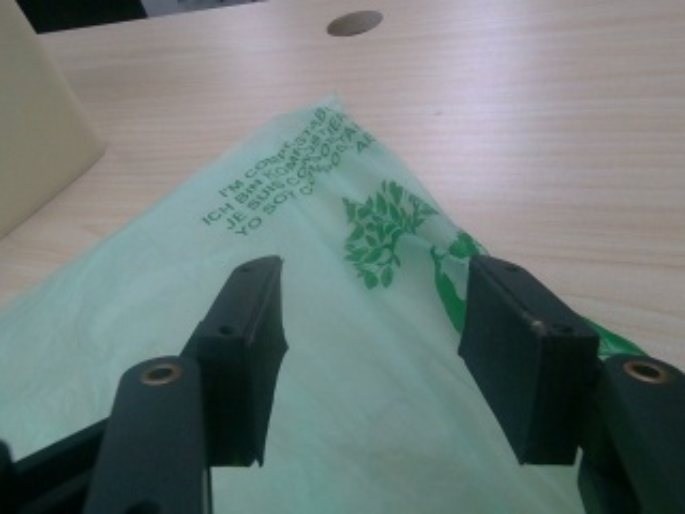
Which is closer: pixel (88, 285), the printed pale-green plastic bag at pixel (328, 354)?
The printed pale-green plastic bag at pixel (328, 354).
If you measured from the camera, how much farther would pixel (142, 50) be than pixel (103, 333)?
~10.3 inches.
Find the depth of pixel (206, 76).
~15.7 inches.
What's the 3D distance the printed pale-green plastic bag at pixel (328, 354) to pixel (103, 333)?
~4.4 inches.
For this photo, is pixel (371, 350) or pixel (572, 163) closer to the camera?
Pixel (371, 350).
